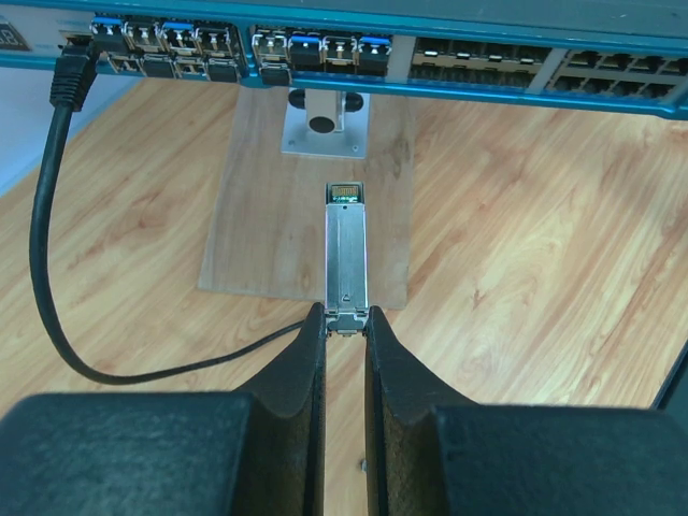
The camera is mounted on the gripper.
Is the spot at 296,170 further back in the scene than the spot at 602,40?

Yes

How far away from the viewer does the spot at 498,147 sit in millimeters? Roughly is fine. Say it as you would aloud.

Five hundred seventeen millimetres

I need to know which of the spot at 312,443 and the spot at 66,151 is farther from the camera.

The spot at 66,151

Estimate the camera's range to the spot at 664,223. Measure in millimeters. Roughly is fine. Say it as you would aloud.

Four hundred ninety millimetres

Say whether the spot at 29,340 is located less than 600 millimetres from the camera that shot this.

Yes

How far would I have to move to get from the spot at 498,147 to the spot at 602,40 in a straight line in millimeters? Roughly is fine. Say it as you would aloud.

Three hundred sixty millimetres

